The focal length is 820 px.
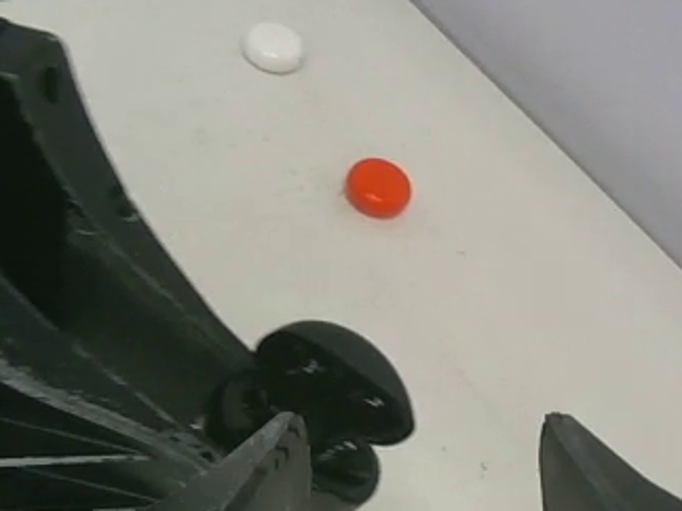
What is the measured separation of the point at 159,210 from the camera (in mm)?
563

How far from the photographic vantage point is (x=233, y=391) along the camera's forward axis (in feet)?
0.679

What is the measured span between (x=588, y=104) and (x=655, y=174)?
0.286ft

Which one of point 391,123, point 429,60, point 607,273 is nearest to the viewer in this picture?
point 607,273

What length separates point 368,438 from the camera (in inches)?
7.97

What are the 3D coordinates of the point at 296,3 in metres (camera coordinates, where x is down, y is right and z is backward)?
(-0.220, -0.037, -0.754)

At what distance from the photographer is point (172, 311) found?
0.697 feet

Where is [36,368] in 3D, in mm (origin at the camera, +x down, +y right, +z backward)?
(24, -63, -179)

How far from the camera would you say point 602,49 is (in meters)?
0.691

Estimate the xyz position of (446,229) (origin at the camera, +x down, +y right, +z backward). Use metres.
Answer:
(-0.020, 0.081, -0.626)

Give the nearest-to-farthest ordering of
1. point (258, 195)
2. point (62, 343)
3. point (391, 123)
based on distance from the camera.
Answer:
point (62, 343) < point (258, 195) < point (391, 123)

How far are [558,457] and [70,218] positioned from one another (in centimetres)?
12.9

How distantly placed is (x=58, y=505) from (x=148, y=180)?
387mm

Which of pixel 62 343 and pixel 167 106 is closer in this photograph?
pixel 62 343

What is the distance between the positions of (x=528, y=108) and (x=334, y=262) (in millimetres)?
304

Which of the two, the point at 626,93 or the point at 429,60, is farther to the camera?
the point at 429,60

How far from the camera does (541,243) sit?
0.645m

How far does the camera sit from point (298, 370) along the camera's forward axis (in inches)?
8.19

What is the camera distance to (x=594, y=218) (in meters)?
0.683

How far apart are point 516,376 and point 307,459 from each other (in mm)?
432

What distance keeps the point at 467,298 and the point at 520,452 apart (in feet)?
0.401

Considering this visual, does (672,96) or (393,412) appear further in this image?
(672,96)

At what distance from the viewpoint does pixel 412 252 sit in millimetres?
601
